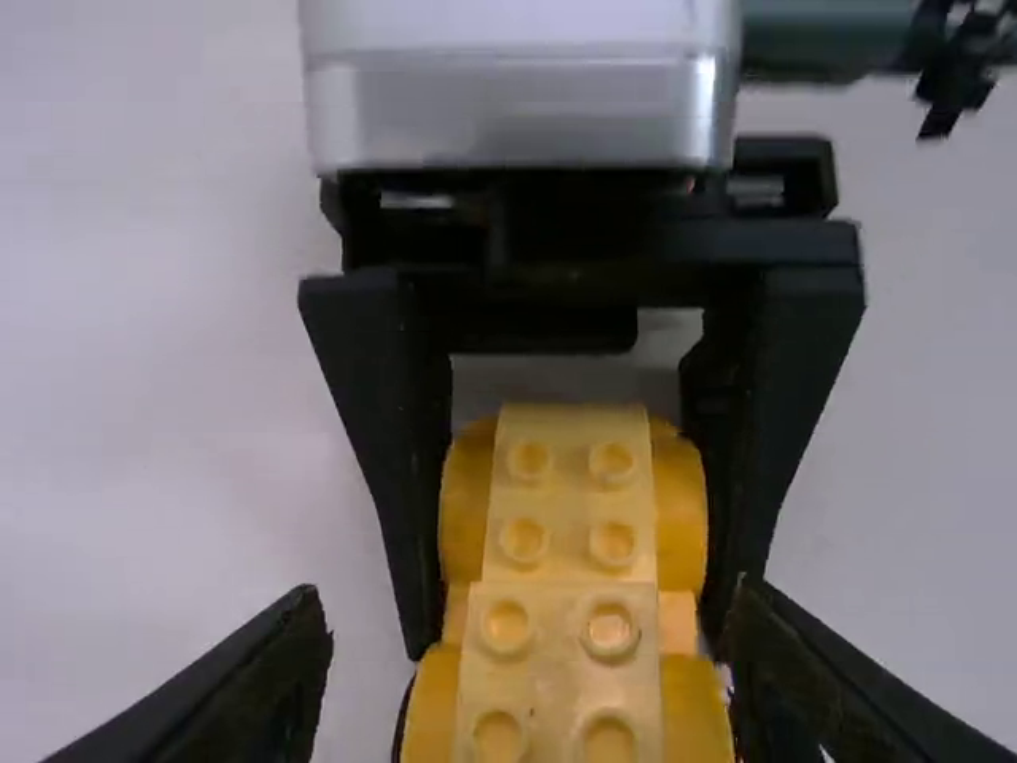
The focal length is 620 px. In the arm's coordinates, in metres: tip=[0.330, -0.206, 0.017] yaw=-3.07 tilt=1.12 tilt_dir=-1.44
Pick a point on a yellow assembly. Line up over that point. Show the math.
Yellow assembly: pixel (571, 493)
Going straight down, the gripper lands at: (534, 635)
Error right in the image: about 0.008 m
Error up in the image: about 0.027 m
Image right, in the arm's axes = (cos(yaw), sin(yaw)) = (cos(-3.07), sin(-3.07)) = (-0.997, -0.072)
Image up, in the arm's axes = (-sin(yaw), cos(yaw)) = (0.072, -0.997)
Move = error right * image right + error up * image up = 0.008 * (-0.997, -0.072) + 0.027 * (0.072, -0.997) = (-0.006, -0.027) m
New position = tip + move = (0.330, -0.206) + (-0.006, -0.027) = (0.324, -0.233) m
Length of the move = sqrt((-0.006)^2 + (-0.027)^2) = 0.028 m
Lined up before the move (within 0.02 m)? 0.028 >= 0.02, so no
